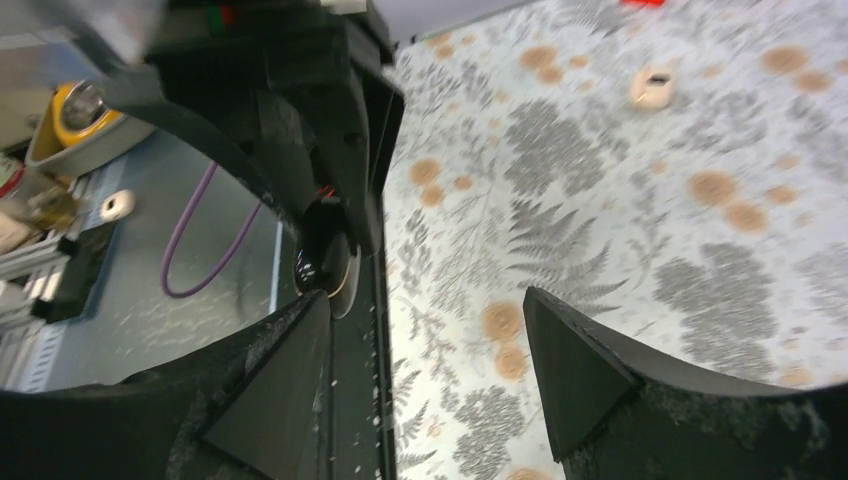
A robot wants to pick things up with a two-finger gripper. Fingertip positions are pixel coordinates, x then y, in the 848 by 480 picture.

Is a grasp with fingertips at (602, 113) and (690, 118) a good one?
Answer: No

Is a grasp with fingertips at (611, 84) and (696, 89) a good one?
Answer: Yes

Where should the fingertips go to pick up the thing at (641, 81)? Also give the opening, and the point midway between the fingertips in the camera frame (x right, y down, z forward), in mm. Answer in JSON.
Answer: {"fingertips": [[619, 95], [682, 95]], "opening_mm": 63, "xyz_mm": [247, -166, 478]}

